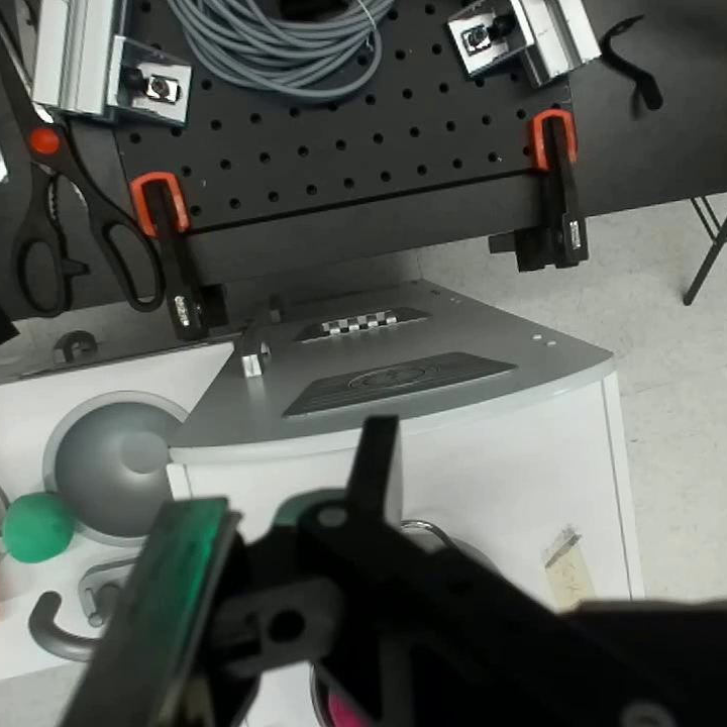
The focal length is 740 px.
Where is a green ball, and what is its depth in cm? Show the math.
Location: (40, 523)
Edge pixels: (38, 493), (38, 561)
Size in pixels = 561 − 493 = 68 px
True size ≈ 6.5 cm
Depth = focal length × true size ÷ size in pixels = 740 × 6.5 ÷ 68 = 70.7 cm
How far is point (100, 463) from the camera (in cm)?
77.5
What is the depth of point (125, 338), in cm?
115.3
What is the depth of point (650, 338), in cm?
129.0
